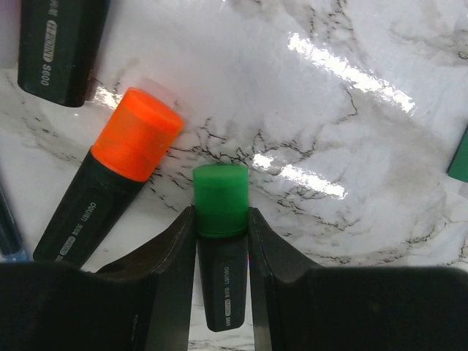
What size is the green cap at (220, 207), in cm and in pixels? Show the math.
True size ~ 3.4 cm
Opposite edges: (220, 164), (220, 237)
Size in pixels = 237 - 164 = 73 px
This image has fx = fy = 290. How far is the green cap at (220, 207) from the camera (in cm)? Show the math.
Distance = focal length * true size / size in pixels = 290 * 3.4 / 73 = 13.5 cm
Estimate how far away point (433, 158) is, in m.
0.152
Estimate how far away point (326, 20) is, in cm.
11.7
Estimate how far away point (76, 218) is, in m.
0.131
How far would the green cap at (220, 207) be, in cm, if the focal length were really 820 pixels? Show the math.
Distance = focal length * true size / size in pixels = 820 * 3.4 / 73 = 38.2 cm
